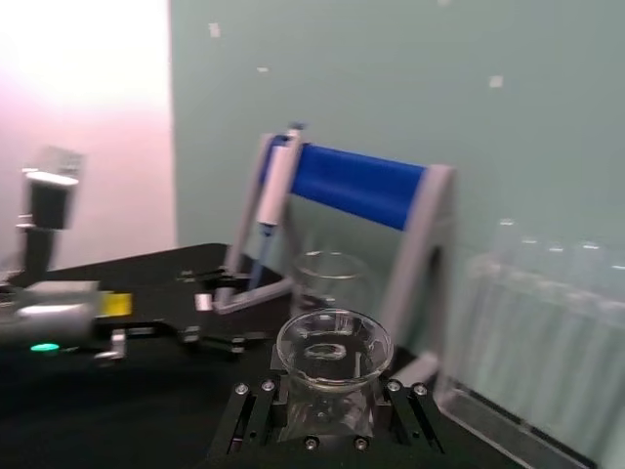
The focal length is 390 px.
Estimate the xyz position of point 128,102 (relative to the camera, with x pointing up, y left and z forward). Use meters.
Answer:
(0.323, 0.441, 0.928)

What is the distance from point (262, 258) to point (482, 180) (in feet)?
0.948

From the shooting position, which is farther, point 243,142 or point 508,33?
point 243,142

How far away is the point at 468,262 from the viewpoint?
1.509ft

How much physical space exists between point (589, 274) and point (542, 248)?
1.58 inches

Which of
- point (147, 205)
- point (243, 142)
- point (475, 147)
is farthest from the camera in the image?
point (147, 205)

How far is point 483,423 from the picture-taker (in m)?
0.416

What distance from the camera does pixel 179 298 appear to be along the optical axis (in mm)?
363

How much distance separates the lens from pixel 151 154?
1001 mm

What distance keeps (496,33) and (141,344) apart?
1.808 feet

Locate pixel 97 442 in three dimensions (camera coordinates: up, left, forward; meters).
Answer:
(-0.194, 0.199, 0.356)

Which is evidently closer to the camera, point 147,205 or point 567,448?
point 567,448

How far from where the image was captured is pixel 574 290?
332mm

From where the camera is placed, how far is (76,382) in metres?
0.425

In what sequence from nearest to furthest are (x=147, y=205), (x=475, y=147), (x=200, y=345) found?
(x=200, y=345) < (x=475, y=147) < (x=147, y=205)

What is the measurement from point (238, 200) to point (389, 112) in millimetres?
418

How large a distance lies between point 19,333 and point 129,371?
176 mm

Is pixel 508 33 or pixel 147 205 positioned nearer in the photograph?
pixel 508 33

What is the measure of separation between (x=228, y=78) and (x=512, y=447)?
0.759m

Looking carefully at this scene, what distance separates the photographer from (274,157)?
49.6 cm

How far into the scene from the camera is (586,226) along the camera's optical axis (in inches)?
14.23

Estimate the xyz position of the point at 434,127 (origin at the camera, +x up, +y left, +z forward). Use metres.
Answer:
(0.130, -0.150, 0.463)

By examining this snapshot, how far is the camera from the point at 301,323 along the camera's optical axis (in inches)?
6.33
